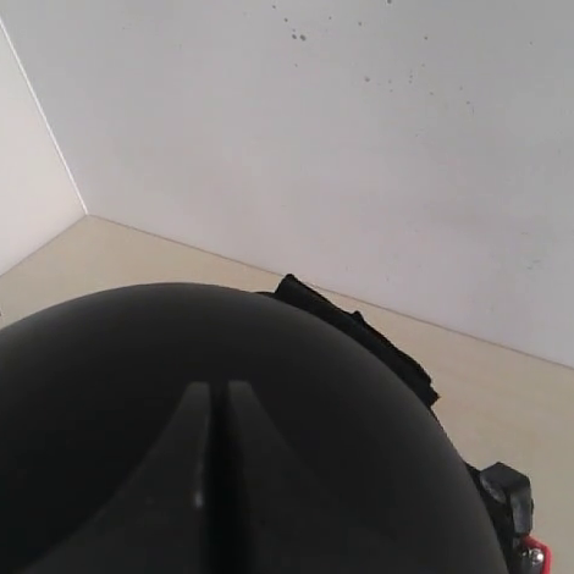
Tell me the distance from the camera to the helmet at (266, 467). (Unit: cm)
8.6

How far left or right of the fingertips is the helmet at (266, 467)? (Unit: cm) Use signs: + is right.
+0.7

